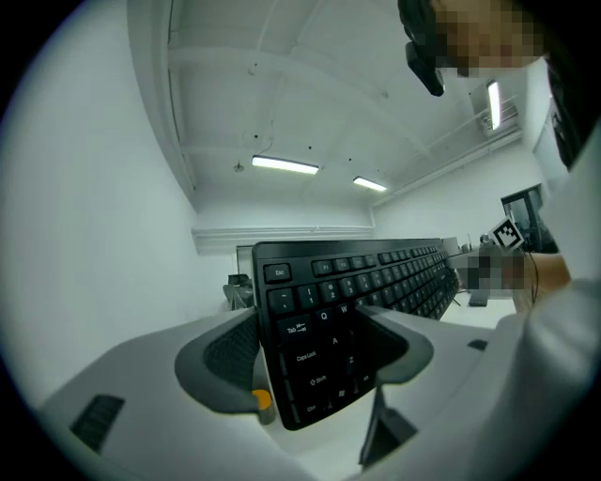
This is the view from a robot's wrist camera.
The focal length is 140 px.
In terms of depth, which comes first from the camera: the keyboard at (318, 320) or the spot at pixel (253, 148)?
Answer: the keyboard at (318, 320)
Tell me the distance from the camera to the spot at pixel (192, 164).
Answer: roughly 233cm
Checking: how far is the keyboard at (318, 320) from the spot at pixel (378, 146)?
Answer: roughly 444cm
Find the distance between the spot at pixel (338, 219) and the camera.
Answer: roughly 437cm
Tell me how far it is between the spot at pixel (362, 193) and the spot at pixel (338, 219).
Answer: roughly 146cm
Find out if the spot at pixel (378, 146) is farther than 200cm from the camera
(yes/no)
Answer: yes
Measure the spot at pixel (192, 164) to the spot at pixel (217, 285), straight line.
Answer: roughly 259cm
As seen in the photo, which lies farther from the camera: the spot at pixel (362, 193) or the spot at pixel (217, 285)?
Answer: the spot at pixel (362, 193)
